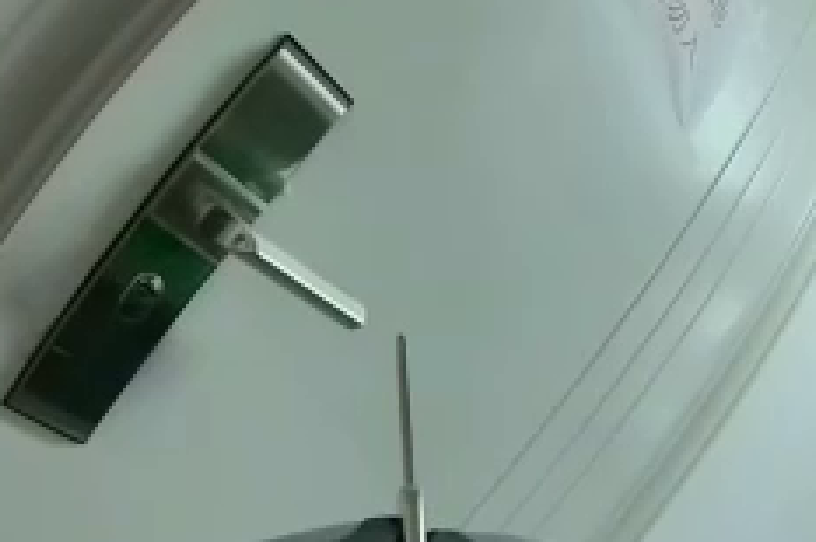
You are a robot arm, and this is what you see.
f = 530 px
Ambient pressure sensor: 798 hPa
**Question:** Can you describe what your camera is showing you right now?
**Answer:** I see a pale door at a tilted angle, with a metal lever handle mounted on a long, dark green and silver plate. A thin metal rod, probably part of my gripper, points up from the bottom edge. Part of a pale sheet with some markings shows at the top right.

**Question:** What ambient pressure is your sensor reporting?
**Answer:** 798 hPa

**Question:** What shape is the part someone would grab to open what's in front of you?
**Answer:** A straight, slim bar

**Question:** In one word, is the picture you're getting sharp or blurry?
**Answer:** Blurry

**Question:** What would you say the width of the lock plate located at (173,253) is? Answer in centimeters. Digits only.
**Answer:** 6.7

